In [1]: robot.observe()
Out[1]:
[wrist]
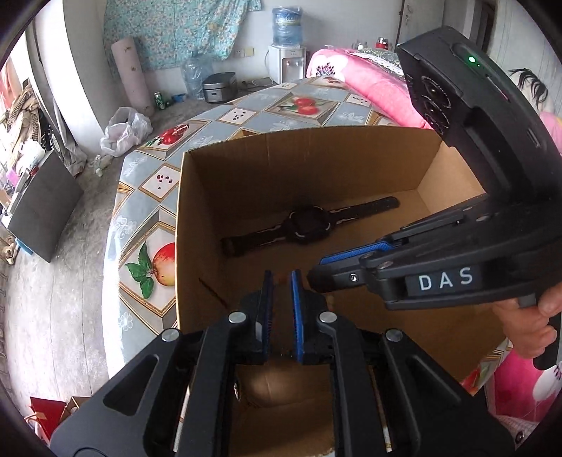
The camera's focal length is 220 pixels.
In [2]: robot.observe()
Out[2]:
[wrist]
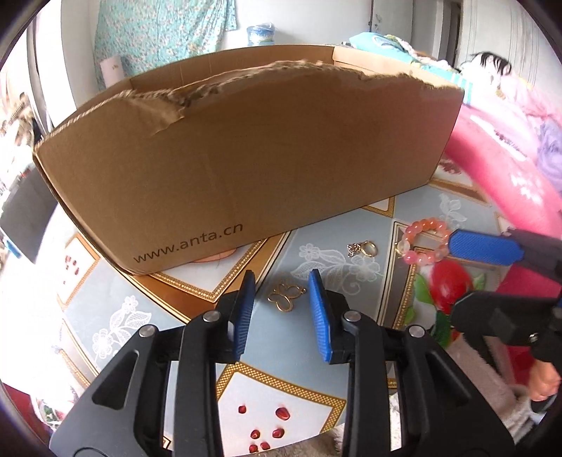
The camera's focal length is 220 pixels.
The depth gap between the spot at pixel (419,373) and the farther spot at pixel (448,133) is 95 mm.
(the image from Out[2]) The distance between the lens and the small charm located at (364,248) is 145 mm.
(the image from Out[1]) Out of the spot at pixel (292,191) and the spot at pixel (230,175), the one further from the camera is the spot at pixel (292,191).
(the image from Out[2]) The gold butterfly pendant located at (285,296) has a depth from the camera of 124 mm.
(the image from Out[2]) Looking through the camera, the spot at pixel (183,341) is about 62 mm away.
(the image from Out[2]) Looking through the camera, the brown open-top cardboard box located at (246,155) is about 95 mm away.
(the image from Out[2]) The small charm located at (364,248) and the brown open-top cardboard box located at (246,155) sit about 102 mm from each other.
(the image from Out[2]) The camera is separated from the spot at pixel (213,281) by 130 mm.
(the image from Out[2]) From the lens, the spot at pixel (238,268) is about 136 mm away.
